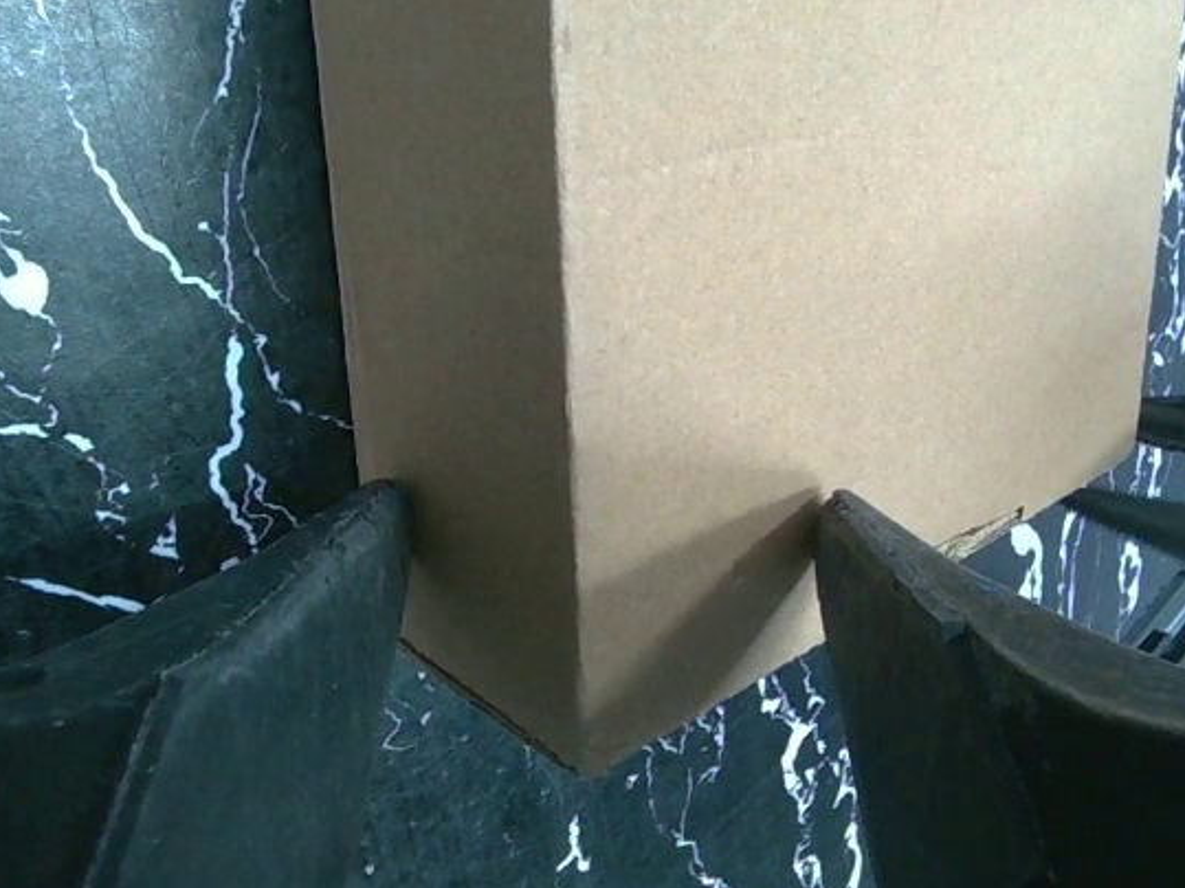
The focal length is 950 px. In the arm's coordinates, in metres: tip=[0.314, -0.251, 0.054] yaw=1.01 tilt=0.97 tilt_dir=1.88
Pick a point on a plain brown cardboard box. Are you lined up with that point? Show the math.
Plain brown cardboard box: at (748, 97)
Going straight down, the gripper lands at: (609, 504)
Error right in the picture ≈ 0.003 m
Error up in the picture ≈ 0.060 m
Picture right, in the arm's axes = (cos(yaw), sin(yaw)) = (cos(1.01), sin(1.01)) = (0.532, 0.847)
Picture up, in the arm's axes = (-sin(yaw), cos(yaw)) = (-0.847, 0.532)
Move = error right × picture right + error up × picture up = 0.003 × (0.532, 0.847) + 0.060 × (-0.847, 0.532) = (-0.049, 0.034) m
Target = tip + move = (0.314, -0.251) + (-0.049, 0.034) = (0.265, -0.217) m
Distance to move = √((-0.049)² + 0.034²) = 0.060 m
Lined up (within 0.02 m)? 0.060 ≥ 0.02, so no
